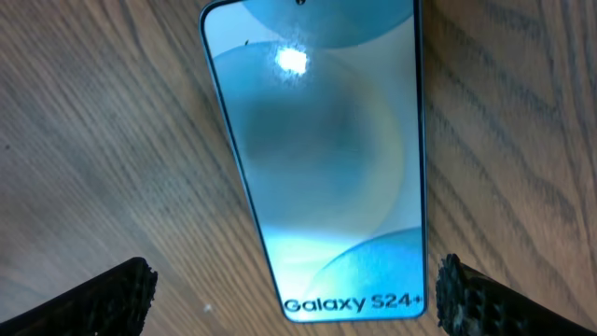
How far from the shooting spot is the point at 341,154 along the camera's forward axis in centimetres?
11.8

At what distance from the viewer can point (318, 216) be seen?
0.131 metres

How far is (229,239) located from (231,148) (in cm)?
5.0

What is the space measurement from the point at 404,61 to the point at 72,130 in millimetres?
145

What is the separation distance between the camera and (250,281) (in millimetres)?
165

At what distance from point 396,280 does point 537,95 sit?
0.095 metres

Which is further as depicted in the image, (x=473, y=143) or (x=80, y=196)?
(x=80, y=196)

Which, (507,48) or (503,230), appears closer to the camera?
(507,48)

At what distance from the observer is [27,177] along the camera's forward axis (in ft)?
0.496

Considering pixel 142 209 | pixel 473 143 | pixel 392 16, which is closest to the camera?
pixel 392 16

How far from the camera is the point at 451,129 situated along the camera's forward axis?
0.121m

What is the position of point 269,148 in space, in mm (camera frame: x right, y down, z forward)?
(-12, -8, 121)

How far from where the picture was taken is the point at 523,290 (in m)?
0.150

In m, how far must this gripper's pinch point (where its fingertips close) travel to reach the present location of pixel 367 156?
0.052

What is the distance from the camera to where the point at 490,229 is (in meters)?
0.138

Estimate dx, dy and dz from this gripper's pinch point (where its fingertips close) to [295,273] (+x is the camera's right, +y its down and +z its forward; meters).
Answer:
(-0.001, 0.017, 0.051)

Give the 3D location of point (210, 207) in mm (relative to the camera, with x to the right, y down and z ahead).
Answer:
(-43, 19, 148)

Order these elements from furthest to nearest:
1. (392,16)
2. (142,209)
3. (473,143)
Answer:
(142,209)
(473,143)
(392,16)

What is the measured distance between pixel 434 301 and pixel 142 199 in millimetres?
159

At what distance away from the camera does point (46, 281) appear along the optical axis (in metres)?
0.181

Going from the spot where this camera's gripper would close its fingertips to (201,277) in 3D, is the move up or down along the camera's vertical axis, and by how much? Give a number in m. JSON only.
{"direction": "down", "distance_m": 0.027}

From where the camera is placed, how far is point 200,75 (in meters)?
0.122

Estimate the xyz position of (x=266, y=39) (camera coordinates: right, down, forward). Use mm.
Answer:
(-11, -44, 104)

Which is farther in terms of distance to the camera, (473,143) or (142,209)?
(142,209)

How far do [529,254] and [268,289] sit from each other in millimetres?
131

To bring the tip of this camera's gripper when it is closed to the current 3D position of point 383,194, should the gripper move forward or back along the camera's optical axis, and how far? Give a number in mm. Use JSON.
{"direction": "forward", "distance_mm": 28}

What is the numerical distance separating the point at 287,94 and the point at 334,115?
0.061 ft
